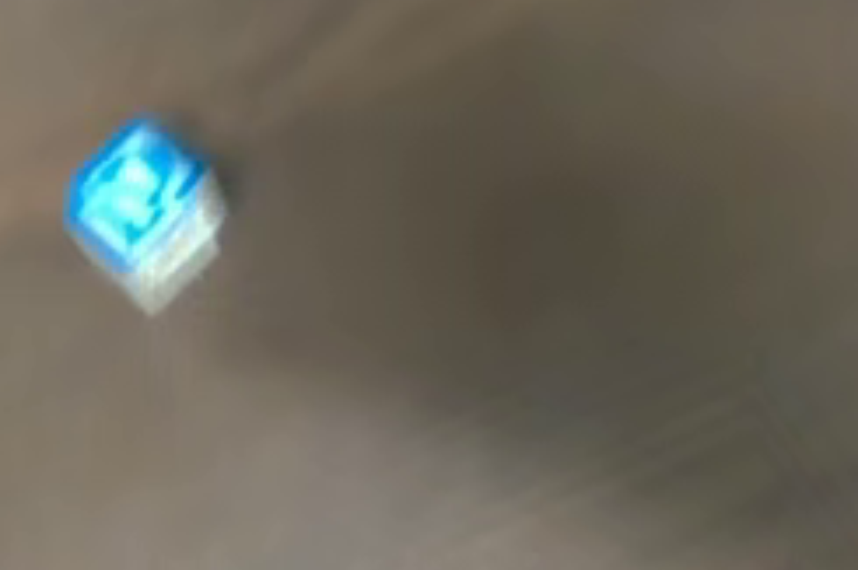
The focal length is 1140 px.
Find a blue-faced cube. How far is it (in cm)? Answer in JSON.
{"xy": [141, 197], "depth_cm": 31.5}
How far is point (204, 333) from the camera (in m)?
0.329
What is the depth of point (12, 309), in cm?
34.1
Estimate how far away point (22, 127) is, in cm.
36.5
